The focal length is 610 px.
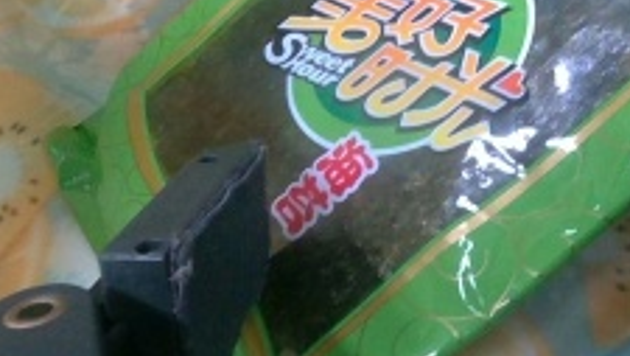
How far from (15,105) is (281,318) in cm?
8.9

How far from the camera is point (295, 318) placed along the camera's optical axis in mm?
89

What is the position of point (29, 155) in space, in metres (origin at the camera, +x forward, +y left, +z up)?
(0.143, 0.062, 0.005)

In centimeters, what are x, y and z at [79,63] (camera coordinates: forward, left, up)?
(14.9, 5.4, 2.7)

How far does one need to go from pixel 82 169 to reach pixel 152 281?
0.08 m

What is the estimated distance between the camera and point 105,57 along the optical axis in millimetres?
150

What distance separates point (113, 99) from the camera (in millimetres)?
143

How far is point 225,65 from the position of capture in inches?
4.89

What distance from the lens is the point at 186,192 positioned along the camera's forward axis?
0.08m

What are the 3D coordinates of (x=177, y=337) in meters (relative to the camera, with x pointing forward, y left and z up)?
(0.070, 0.015, -0.017)

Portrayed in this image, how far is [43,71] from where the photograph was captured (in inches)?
5.76

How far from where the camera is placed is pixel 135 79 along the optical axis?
5.47 inches

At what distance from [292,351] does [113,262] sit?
3.5 centimetres

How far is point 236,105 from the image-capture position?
0.361 ft

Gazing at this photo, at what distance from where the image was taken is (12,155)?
142 millimetres

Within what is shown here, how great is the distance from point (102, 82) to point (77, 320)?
96mm

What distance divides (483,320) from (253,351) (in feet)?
0.11
